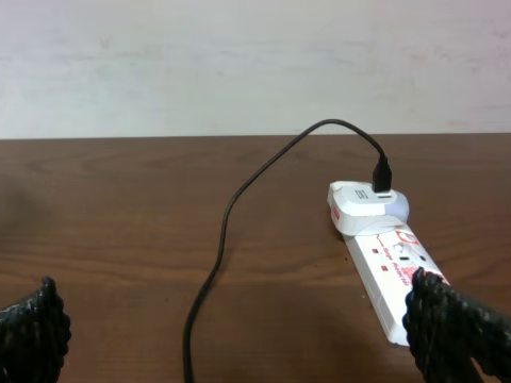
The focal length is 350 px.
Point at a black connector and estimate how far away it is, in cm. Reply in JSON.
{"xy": [382, 177], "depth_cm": 33.4}
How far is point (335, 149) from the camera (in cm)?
55.7
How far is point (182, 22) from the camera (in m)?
0.52
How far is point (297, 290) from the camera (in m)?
0.31
